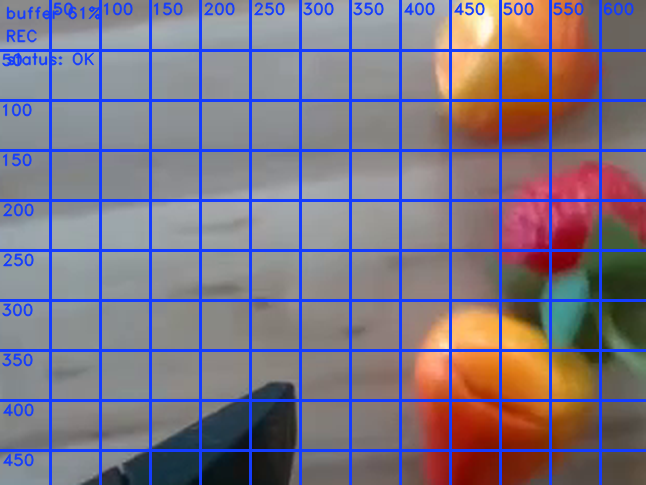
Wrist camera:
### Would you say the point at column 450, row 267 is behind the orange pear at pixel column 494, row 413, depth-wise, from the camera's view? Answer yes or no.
Yes.

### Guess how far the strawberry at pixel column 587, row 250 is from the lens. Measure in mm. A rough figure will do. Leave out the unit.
101

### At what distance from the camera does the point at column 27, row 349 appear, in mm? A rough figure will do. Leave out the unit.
143

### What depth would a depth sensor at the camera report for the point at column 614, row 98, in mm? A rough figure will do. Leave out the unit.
144

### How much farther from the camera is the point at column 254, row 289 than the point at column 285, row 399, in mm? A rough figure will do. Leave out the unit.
39

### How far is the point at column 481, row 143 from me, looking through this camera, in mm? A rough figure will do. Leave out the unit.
144

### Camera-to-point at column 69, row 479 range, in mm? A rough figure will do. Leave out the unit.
133

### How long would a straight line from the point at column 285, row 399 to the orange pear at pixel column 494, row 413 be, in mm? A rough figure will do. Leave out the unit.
32

